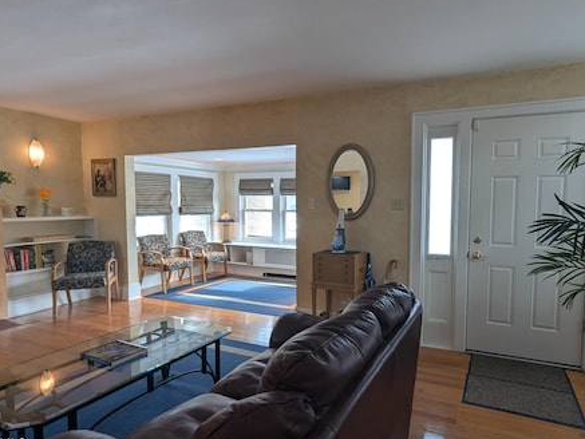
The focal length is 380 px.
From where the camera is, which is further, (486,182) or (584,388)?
(486,182)

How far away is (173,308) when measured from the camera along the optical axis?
5.02 metres

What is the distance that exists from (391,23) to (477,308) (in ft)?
7.87

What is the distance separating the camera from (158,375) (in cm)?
311

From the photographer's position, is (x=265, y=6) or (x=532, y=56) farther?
(x=532, y=56)

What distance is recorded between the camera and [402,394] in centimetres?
171

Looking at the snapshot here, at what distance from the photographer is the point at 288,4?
2145 millimetres

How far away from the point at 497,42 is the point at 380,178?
1.51 metres

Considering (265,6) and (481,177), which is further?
(481,177)

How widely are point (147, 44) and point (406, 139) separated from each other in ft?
7.22

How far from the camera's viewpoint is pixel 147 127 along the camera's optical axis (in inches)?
202

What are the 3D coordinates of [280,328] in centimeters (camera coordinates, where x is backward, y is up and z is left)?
(-247, -70, 7)

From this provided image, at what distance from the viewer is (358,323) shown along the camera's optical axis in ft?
4.63

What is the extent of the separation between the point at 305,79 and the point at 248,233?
461 cm

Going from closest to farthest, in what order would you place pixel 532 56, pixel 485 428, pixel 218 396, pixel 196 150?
1. pixel 218 396
2. pixel 485 428
3. pixel 532 56
4. pixel 196 150

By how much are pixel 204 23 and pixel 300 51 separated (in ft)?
2.29

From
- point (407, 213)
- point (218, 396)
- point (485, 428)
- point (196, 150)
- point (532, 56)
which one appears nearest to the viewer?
point (218, 396)

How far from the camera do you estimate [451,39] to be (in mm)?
2484

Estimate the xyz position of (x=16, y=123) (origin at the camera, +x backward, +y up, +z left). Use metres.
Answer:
(-5.00, 1.13, 3.21)

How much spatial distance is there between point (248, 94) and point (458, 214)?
237 cm

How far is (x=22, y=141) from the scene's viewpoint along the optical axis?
16.6ft

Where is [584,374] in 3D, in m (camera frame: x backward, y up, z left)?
(-2.74, -1.22, -2.30)

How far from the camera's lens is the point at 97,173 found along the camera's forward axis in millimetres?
5587
